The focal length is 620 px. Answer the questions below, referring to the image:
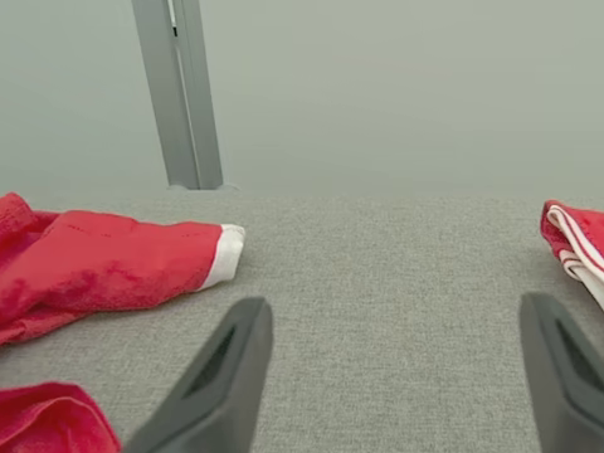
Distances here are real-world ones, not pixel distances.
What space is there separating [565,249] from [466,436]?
130 millimetres

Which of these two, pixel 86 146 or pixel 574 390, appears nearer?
pixel 574 390

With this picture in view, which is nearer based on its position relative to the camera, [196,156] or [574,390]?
[574,390]

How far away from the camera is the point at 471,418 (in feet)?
0.810

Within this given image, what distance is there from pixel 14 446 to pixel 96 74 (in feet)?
2.041

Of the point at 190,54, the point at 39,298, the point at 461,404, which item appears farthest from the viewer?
the point at 190,54

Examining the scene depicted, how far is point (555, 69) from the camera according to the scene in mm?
681

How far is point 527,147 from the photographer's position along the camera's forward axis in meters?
0.727

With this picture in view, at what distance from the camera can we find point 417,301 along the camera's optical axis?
12.65 inches

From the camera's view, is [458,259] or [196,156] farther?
[196,156]

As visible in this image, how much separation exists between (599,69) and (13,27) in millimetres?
672

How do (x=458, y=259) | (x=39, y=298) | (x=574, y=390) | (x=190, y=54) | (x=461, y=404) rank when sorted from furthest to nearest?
(x=190, y=54) > (x=458, y=259) > (x=39, y=298) > (x=461, y=404) > (x=574, y=390)

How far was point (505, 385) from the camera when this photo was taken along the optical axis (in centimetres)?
26.1

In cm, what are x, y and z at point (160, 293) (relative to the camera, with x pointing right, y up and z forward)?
(-7.1, -3.5, 32.3)

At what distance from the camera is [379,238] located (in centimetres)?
39.0

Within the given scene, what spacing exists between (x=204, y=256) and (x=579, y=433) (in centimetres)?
27.3

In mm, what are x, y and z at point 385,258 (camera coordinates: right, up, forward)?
(50, -19, 364)

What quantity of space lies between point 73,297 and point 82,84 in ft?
1.756

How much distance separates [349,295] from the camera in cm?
32.9

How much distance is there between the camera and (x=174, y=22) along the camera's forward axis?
2.405 ft

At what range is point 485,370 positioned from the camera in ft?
0.888

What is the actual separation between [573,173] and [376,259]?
472 millimetres

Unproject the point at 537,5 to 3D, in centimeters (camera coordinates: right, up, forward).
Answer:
(25.3, 23.7, 65.5)
